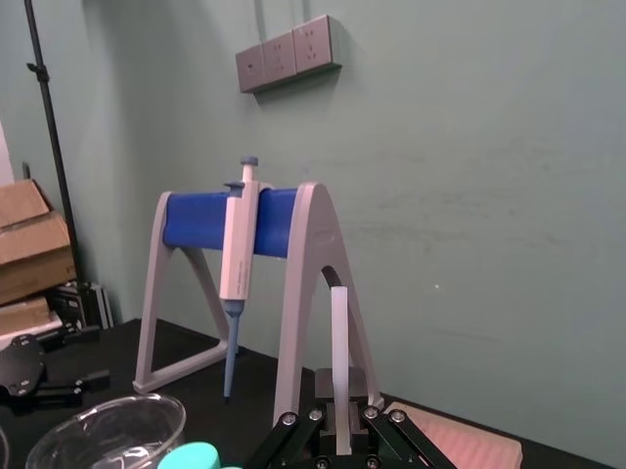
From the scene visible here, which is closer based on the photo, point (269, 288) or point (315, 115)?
point (315, 115)

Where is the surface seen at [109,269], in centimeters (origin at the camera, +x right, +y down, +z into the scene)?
(-85.7, 11.8, 157.9)

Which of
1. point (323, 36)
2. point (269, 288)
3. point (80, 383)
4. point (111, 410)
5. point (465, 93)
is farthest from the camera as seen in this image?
point (269, 288)

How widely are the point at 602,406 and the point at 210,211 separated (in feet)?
2.10

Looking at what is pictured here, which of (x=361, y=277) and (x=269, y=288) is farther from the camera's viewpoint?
(x=269, y=288)

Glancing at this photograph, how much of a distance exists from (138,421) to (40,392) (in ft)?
0.39

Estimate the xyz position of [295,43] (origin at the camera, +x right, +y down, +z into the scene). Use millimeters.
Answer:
(-41, -390, 756)

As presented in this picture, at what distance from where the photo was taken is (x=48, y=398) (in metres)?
0.35

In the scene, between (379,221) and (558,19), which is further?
(379,221)

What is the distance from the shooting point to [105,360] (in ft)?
2.11

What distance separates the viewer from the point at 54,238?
156.6 centimetres

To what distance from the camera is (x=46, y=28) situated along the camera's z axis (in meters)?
1.54

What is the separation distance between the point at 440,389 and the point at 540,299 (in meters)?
0.26

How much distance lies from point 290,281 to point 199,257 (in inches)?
10.85

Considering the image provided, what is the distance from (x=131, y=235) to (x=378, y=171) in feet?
3.43

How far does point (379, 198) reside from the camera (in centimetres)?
74.9

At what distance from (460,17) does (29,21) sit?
3.483 feet

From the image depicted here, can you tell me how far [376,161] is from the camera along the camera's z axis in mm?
739

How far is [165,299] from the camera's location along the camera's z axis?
1.33 metres

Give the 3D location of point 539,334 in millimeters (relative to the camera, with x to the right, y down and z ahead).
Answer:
(358, 151, 614)

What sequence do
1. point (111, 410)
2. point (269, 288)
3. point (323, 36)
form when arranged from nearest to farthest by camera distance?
1. point (111, 410)
2. point (323, 36)
3. point (269, 288)

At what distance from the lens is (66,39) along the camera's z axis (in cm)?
145.2

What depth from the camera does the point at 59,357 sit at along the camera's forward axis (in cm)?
66.7
